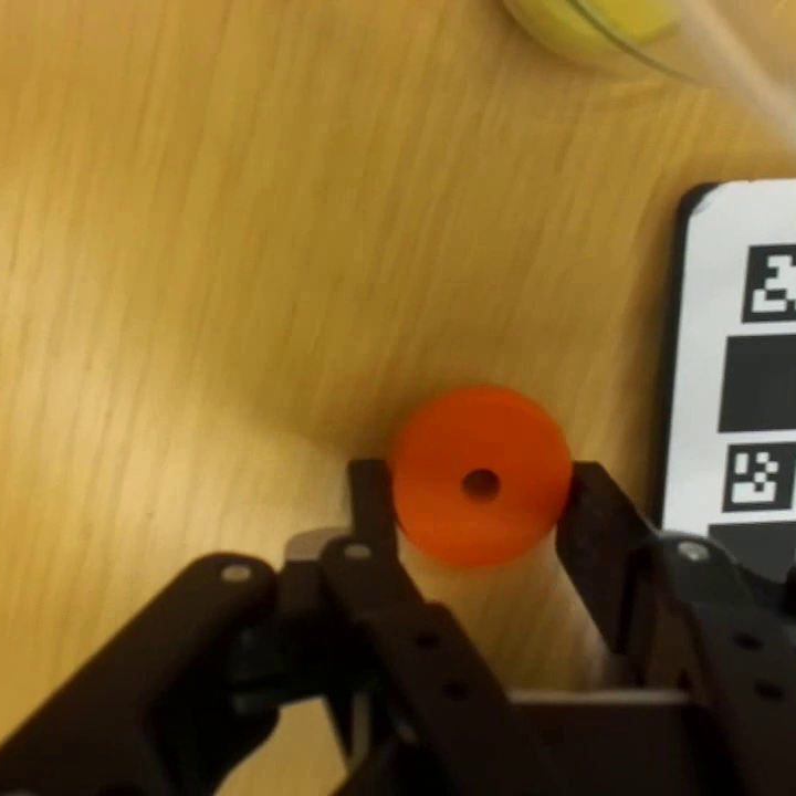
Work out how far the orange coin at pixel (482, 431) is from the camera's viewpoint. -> Around 154mm
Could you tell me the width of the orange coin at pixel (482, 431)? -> Around 35mm
